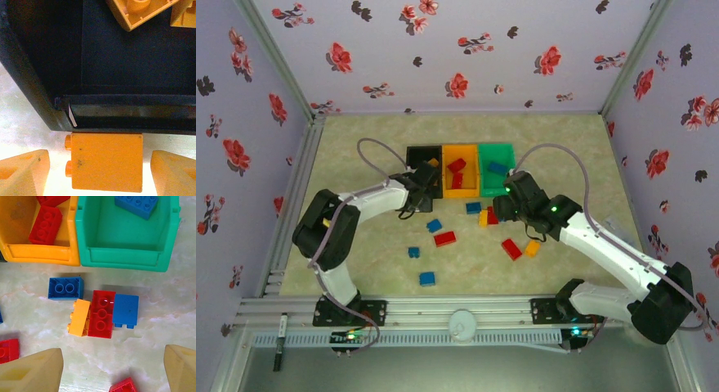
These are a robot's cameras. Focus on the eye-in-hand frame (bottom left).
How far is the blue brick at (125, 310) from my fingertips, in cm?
12.9 cm
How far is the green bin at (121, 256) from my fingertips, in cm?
15.6 cm
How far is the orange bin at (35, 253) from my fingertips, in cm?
20.7 cm
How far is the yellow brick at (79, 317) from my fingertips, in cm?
13.9 cm
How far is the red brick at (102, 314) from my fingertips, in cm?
14.2 cm
